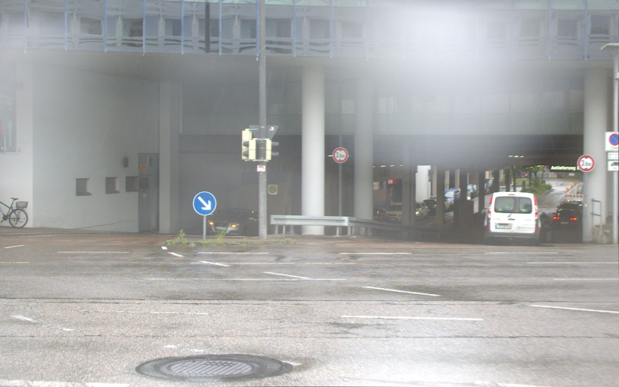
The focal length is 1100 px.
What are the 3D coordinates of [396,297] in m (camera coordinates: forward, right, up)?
(13.53, 1.08, -1.31)

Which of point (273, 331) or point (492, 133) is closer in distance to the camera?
point (273, 331)

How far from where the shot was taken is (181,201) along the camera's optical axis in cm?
4867

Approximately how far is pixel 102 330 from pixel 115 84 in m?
33.8

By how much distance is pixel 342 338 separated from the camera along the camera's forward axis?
10310mm

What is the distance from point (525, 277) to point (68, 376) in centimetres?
951

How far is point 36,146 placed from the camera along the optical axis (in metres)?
38.3

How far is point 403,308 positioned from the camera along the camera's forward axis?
40.7 ft

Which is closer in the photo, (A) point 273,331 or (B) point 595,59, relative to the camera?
(A) point 273,331

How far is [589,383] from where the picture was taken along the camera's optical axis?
26.8ft

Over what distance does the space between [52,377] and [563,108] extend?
3861 centimetres

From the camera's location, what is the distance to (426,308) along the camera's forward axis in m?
12.4

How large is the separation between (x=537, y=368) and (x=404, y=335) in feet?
6.92

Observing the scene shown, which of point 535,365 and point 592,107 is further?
point 592,107

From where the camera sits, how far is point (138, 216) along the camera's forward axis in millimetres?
45811

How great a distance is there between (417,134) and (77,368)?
4590 cm

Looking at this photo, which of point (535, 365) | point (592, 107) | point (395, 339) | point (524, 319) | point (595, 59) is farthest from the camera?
point (592, 107)

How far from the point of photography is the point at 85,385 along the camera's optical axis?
809 cm

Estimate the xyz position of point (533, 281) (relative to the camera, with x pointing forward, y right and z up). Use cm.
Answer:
(1568, 321, -129)

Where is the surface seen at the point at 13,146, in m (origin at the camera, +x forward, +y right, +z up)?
(36.02, -9.58, 1.38)

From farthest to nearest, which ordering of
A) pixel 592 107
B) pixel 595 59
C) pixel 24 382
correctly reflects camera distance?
1. pixel 592 107
2. pixel 595 59
3. pixel 24 382

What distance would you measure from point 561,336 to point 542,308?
2197mm

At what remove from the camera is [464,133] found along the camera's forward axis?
47.8 meters
